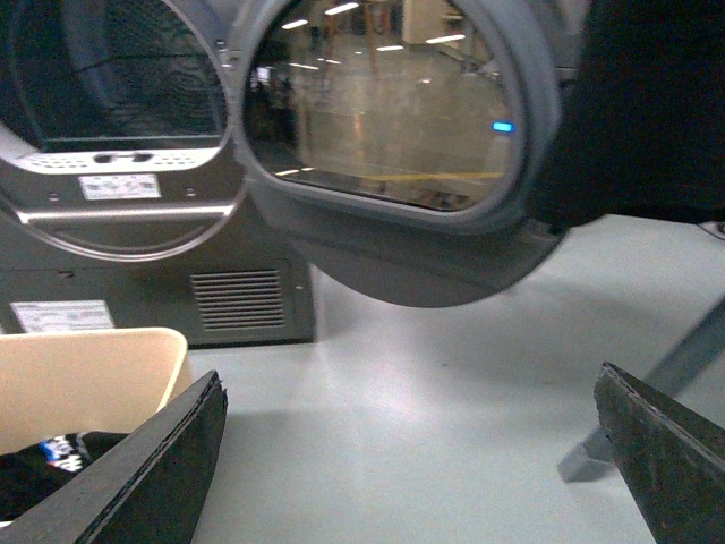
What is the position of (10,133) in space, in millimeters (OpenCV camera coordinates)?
(-622, -254, 788)

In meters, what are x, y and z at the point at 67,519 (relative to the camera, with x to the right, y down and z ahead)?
(-0.040, 0.033, 0.061)

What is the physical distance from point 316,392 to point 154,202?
1.454 ft

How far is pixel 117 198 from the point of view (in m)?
0.778

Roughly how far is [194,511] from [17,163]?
2.860 ft

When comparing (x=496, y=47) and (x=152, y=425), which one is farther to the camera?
(x=496, y=47)

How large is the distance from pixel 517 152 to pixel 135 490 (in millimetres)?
454

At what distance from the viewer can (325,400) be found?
0.810 m

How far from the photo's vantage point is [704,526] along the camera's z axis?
0.072m

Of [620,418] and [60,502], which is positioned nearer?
[60,502]

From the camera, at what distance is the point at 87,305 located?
0.835 metres

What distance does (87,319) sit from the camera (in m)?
0.850

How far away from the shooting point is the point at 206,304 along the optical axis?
86.9 centimetres

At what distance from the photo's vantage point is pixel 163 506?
2.95 inches

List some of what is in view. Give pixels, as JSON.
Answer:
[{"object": "clothes hanger", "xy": [657, 387]}]

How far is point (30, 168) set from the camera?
29.00 inches

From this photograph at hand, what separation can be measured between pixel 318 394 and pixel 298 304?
18.4cm

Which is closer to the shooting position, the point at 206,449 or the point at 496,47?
the point at 206,449
